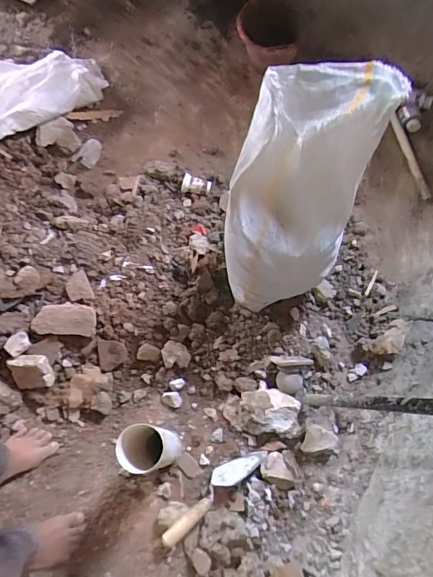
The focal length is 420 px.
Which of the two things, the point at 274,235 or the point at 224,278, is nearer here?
the point at 274,235

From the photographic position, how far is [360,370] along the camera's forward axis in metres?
1.085

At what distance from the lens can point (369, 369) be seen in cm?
107.8

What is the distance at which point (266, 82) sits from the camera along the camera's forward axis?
684 mm

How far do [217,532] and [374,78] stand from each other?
952 mm

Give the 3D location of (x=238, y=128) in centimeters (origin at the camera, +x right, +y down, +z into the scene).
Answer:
(6.4, -47.6, 126.0)

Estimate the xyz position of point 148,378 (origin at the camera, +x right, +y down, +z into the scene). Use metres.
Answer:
(-0.175, 0.231, 1.092)

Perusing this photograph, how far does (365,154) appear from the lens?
76.1cm

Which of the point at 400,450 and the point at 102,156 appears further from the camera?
the point at 102,156

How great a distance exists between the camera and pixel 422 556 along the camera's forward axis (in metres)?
0.662

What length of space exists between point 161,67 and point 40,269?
715mm

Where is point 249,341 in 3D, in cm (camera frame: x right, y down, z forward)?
(8.5, 13.6, 109.7)

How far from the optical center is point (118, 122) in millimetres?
1274

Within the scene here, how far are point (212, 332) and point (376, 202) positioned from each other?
1.976 ft

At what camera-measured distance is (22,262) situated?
107.5cm

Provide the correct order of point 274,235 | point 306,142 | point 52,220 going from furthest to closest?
1. point 52,220
2. point 274,235
3. point 306,142

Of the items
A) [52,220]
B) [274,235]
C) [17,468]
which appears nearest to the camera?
[274,235]

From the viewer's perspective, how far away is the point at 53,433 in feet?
3.431

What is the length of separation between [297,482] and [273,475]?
66 mm

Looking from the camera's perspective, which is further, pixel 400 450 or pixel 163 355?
pixel 163 355

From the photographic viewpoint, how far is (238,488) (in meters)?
0.983

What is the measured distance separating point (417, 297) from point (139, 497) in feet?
2.805

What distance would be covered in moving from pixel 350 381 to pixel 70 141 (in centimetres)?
104.4
